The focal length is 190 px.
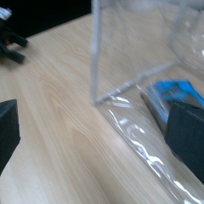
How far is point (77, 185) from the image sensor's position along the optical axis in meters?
0.218

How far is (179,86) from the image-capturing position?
0.297 metres

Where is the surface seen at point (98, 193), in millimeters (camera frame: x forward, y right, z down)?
(211, -5, 104)

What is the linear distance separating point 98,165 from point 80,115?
9.2 cm

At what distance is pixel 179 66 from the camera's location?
370mm

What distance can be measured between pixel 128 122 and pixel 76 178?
0.363 ft

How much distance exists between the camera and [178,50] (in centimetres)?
41.1

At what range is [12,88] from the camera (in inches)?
14.89

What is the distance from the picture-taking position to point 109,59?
1.377ft

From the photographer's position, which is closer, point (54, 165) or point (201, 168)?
point (201, 168)

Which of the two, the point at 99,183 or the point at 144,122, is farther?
the point at 144,122

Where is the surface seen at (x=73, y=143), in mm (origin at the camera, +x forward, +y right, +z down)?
(262, -41, 59)

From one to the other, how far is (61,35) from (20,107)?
311 millimetres

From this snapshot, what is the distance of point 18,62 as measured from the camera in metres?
0.440

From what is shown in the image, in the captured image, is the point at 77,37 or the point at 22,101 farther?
the point at 77,37

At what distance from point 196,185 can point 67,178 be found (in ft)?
0.469

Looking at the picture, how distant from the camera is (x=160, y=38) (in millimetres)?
460
